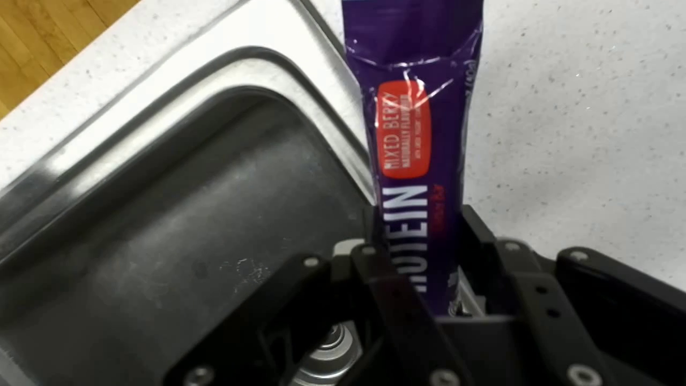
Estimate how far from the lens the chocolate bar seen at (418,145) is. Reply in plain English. Close to 13.5 centimetres.
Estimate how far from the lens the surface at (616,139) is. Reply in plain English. Close to 28.3 centimetres.
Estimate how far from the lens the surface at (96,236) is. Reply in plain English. Close to 44.2 centimetres.
